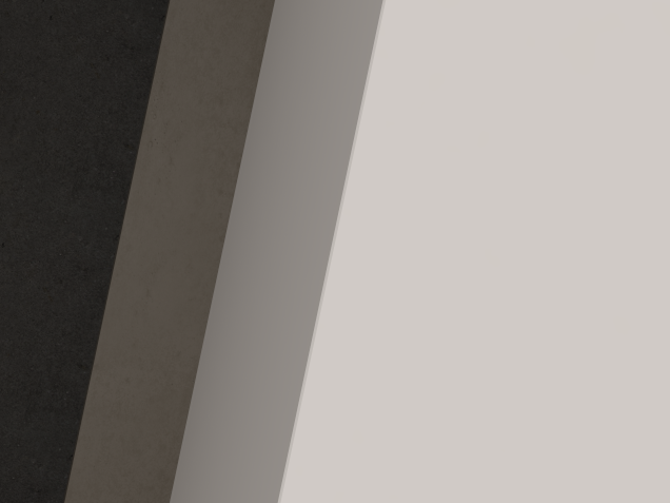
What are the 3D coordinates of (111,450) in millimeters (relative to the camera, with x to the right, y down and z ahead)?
(-822, 735, 3475)

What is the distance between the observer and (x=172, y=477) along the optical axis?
353 cm

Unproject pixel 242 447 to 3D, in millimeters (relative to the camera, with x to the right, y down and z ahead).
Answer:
(-75, 159, 759)

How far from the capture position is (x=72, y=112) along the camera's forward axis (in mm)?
4217

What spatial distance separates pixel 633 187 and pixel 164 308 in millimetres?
2999

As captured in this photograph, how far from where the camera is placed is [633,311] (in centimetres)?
65

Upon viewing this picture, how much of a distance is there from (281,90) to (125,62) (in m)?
3.47

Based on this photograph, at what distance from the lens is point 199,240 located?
11.6 ft

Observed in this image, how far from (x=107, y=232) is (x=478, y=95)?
12.4ft

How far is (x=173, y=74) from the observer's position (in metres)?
3.53

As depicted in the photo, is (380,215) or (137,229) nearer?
(380,215)

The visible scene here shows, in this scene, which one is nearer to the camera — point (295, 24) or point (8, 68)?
point (295, 24)

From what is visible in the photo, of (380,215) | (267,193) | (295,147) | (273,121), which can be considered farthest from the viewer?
(273,121)

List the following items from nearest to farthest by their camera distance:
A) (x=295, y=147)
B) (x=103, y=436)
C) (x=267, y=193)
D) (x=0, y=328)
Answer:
(x=295, y=147) → (x=267, y=193) → (x=103, y=436) → (x=0, y=328)

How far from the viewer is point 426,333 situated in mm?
618

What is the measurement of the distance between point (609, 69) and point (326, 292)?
0.25 m

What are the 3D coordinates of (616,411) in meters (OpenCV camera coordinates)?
(0.20, 0.11, 0.65)

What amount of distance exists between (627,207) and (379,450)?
0.80ft

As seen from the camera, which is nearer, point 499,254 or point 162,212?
point 499,254

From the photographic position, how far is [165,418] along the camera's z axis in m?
3.52

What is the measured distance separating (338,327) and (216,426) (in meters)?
0.36

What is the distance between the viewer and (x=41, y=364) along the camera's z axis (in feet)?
13.7

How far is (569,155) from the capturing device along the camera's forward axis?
641mm
